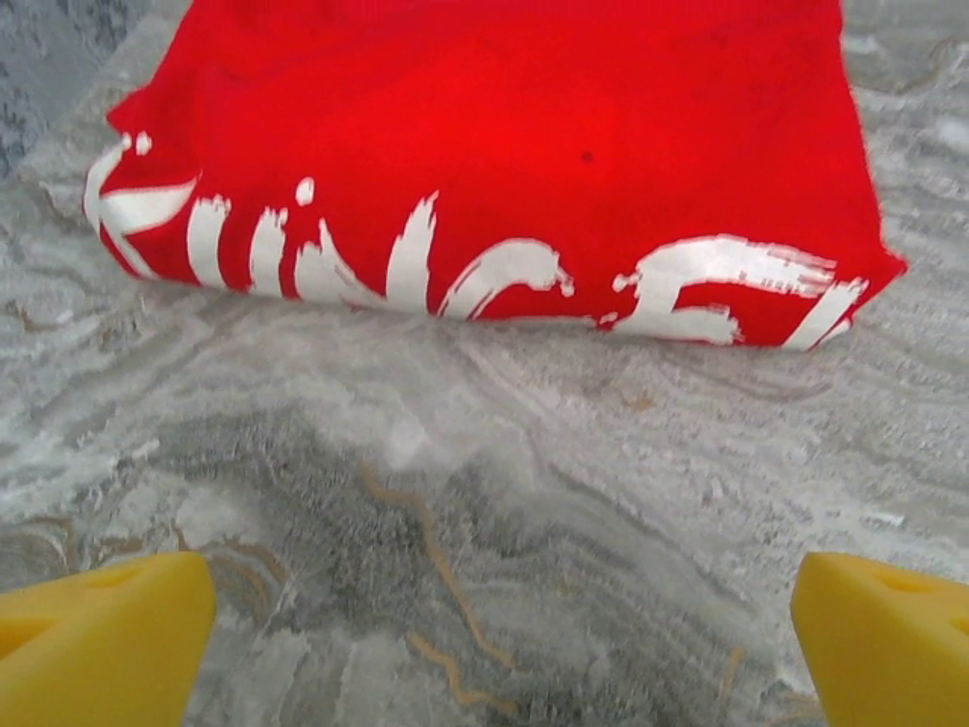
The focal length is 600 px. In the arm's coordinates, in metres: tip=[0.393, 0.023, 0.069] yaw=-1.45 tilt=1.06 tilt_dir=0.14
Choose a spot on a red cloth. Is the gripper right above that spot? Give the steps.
Red cloth: at (624, 165)
Where the gripper would land: (505, 646)
Offset right in the image ≈ 0.032 m
Offset up in the image ≈ 0.106 m
Image right, in the arm's axes = (cos(yaw), sin(yaw)) = (cos(-1.45), sin(-1.45)) = (0.121, -0.993)
Image up, in the arm's axes = (-sin(yaw), cos(yaw)) = (0.993, 0.121)
Move = offset right · image right + offset up · image up = 0.032 · (0.121, -0.993) + 0.106 · (0.993, 0.121) = (0.109, -0.019) m
Target = tip + move = (0.393, 0.023) + (0.109, -0.019) = (0.502, 0.004) m
Length of the move = √(0.109² + (-0.019)²) = 0.111 m
Lined up (within 0.02 m)? 0.111 ≥ 0.02, so no
